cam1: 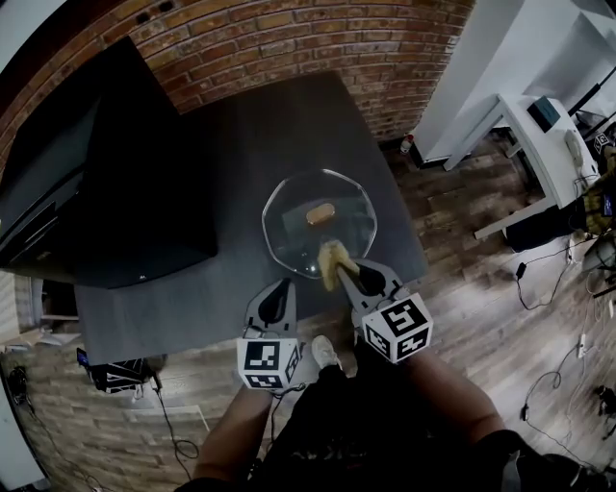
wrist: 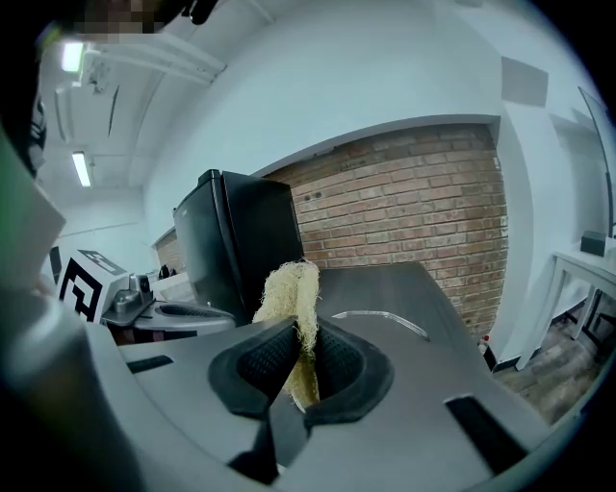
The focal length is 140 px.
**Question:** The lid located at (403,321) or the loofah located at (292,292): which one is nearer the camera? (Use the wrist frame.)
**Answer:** The loofah is closest.

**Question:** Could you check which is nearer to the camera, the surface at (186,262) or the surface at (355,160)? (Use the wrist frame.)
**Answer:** The surface at (186,262), it seems.

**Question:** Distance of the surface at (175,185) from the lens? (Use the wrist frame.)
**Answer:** 53.8 in.

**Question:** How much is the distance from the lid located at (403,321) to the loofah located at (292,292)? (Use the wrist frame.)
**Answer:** roughly 14.1 in

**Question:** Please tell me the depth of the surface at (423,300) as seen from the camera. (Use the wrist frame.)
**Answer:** The surface at (423,300) sits about 14.0 in away.

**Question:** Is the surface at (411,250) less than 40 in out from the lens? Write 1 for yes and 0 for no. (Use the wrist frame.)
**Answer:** 1

